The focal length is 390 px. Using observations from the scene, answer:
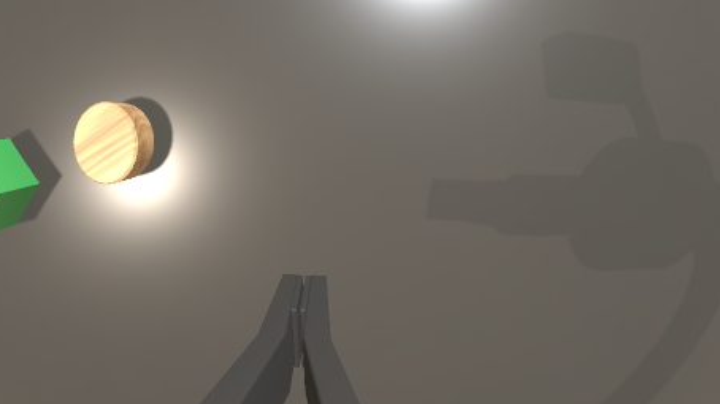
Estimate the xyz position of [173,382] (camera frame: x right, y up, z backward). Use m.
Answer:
(-0.123, -0.124, -0.225)

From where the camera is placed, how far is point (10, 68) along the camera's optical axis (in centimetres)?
17.7

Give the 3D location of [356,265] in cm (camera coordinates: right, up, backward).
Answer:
(-0.2, -3.5, -21.2)

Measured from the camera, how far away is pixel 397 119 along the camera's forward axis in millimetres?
197

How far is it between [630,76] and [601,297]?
0.473ft

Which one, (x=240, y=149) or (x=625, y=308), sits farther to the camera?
(x=625, y=308)

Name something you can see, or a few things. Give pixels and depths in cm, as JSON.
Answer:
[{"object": "cylinder", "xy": [113, 143], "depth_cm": 17.2}]

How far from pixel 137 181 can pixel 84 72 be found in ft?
0.247

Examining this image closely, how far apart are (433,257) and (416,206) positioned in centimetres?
3.1

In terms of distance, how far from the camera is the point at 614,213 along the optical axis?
0.214 m

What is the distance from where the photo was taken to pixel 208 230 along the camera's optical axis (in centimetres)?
20.4

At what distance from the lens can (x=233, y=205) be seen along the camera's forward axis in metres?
0.202

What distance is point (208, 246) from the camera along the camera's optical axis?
0.677 feet

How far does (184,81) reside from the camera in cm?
18.8

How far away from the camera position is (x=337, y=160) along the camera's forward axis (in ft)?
0.655

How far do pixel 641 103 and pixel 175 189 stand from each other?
0.941 ft

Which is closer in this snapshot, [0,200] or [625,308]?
[0,200]
